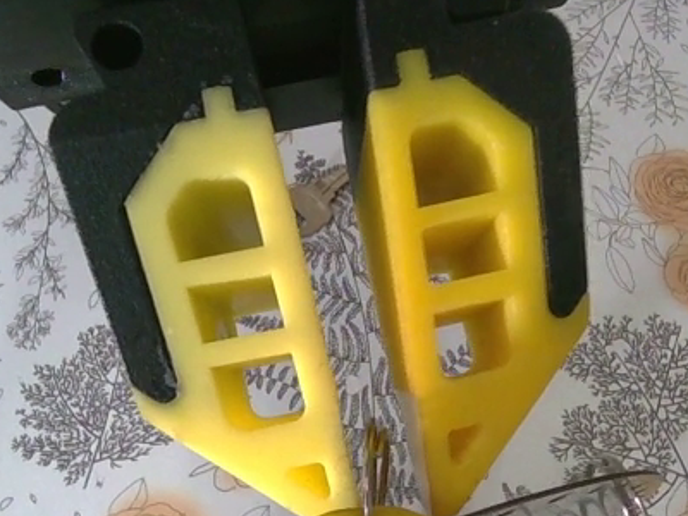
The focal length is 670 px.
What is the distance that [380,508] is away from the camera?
0.287 feet

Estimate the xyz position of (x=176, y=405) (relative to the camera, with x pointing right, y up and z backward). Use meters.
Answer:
(-0.022, -0.019, -0.088)

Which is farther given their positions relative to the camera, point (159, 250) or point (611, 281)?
point (611, 281)

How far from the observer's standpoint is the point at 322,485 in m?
0.093

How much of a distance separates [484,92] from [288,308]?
0.037 meters

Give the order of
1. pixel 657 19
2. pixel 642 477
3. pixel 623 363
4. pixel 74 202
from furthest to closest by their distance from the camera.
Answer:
pixel 657 19
pixel 623 363
pixel 642 477
pixel 74 202

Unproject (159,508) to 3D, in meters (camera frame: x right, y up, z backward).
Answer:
(-0.065, -0.087, -0.231)

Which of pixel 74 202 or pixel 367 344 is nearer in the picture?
pixel 74 202

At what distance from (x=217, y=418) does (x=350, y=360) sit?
0.166 meters

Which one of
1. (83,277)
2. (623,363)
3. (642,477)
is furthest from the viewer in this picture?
(83,277)

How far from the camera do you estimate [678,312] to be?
10.10 inches

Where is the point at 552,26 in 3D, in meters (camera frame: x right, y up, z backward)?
(0.026, 0.029, -0.085)

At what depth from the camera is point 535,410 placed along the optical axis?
0.791 ft

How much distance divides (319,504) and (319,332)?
0.025 meters

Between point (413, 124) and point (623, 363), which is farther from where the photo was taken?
point (623, 363)

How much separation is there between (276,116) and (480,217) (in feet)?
0.183

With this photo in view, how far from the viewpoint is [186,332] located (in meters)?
0.087

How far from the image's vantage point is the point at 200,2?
86 mm

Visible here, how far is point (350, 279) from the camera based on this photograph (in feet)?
0.881

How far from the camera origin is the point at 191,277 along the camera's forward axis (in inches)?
3.37

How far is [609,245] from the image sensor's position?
271 millimetres

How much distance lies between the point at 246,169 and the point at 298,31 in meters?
0.032
